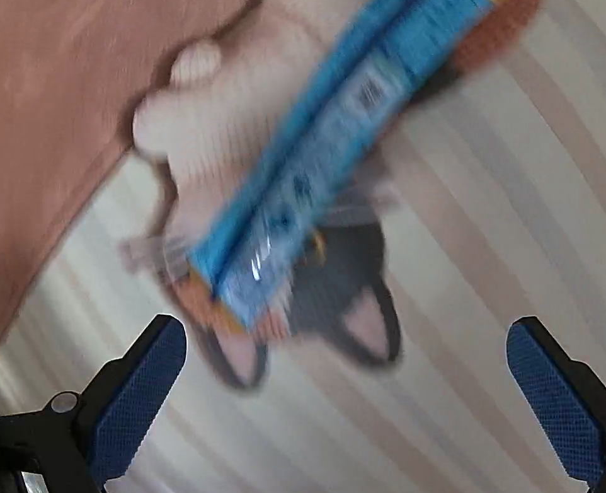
1. Give the pixel coordinates of the blue pack.
<342, 121>
2. Guess how far point <290, 311> is from the lens. (Unit: centimeters) A rough figure will do.
17
3. What's the range from the camera to the flat cat-shaped plush located at <285, 95> (centimeters)? A rough figure will do.
16
